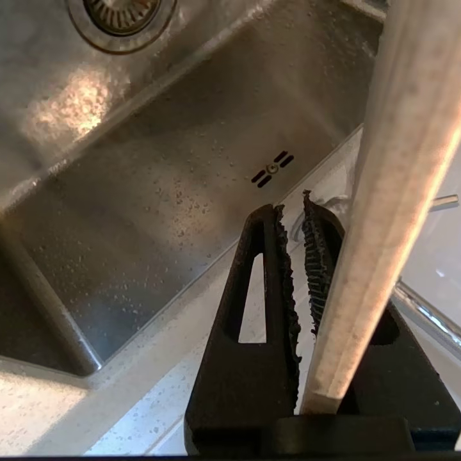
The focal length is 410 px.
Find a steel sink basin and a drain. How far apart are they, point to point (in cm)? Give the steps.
Steel sink basin: at (63, 167), depth ~ 43.2 cm
Drain: at (120, 24), depth ~ 39.0 cm
Difference in the image plane ~ 14.9 cm
Depth difference = 43.2 - 39.0 = 4.2 cm
Distance = sqrt(difference in the image plane**2 + depth difference**2) = sqrt(14.9**2 + 4.2**2) = 15.5 cm
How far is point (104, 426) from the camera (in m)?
0.387
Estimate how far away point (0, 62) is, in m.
0.336
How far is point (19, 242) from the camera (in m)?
0.401
